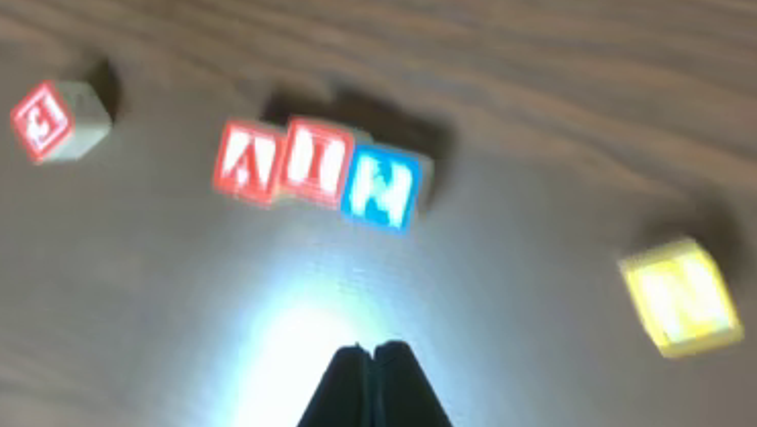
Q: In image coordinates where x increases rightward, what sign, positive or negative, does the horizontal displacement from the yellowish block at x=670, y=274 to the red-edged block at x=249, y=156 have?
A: Negative
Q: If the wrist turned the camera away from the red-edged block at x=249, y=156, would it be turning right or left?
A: Right
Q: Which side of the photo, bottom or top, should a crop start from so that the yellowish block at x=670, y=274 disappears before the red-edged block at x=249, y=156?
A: Bottom
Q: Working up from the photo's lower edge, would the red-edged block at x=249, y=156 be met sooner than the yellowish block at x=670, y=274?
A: No
